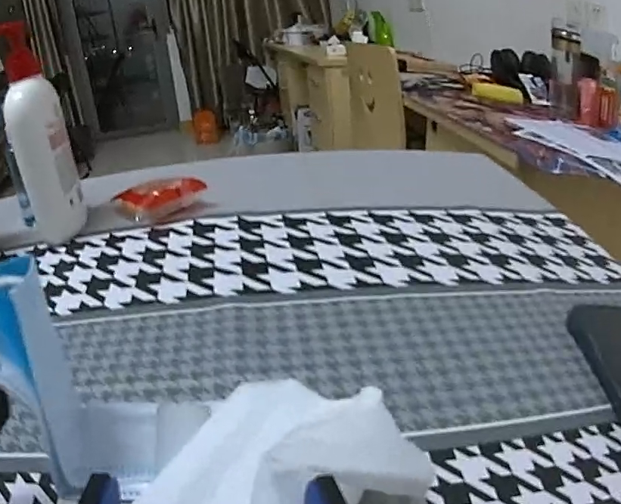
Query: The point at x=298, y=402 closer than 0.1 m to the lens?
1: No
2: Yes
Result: 1
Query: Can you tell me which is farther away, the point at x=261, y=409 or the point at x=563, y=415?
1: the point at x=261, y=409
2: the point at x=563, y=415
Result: 2
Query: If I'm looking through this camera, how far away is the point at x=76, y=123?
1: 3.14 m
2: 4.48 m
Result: 1
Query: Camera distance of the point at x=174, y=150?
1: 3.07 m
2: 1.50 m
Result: 1
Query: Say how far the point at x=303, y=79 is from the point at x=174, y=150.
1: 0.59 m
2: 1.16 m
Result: 2
